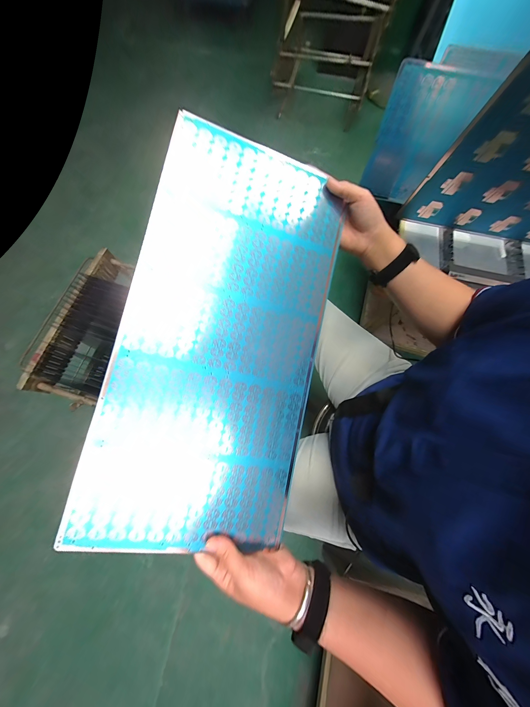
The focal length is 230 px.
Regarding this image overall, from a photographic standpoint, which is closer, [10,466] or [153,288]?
[153,288]

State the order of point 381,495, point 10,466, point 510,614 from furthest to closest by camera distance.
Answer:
point 10,466 > point 381,495 > point 510,614

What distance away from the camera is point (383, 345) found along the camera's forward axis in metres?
0.549

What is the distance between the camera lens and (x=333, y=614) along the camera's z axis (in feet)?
0.852

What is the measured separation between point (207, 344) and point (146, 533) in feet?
0.741

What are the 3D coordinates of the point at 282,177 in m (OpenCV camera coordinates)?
(0.025, -0.244, 0.321)

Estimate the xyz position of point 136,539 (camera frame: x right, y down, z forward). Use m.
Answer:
(-0.143, 0.207, 0.258)

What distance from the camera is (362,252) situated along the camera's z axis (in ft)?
1.173

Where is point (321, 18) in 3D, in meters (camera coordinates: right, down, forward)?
(0.340, -2.026, 1.404)

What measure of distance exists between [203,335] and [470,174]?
58.6cm

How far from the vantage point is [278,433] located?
0.314 meters

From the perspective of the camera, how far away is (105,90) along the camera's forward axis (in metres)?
1.385

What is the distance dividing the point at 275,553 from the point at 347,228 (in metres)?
0.461

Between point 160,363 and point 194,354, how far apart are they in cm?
4.0

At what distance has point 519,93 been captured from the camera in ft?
1.054

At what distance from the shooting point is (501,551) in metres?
0.153

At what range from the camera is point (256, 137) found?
5.272 feet

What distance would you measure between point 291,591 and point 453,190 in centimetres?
73.9

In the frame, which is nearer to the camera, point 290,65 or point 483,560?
point 483,560

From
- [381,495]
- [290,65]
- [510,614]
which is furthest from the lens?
[290,65]

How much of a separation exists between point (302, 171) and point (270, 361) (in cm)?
27.1

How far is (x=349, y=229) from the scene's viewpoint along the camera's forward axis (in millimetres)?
356

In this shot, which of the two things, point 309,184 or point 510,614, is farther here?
point 309,184
